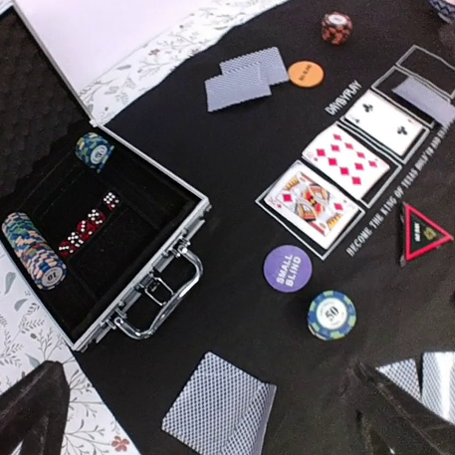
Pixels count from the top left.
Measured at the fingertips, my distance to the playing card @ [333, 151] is 0.328 m.
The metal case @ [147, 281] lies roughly 0.236 m from the fingertips.
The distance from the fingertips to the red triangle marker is 0.304 m.
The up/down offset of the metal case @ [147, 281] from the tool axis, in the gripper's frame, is 0.113 m down.
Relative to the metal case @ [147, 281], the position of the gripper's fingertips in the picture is lower.
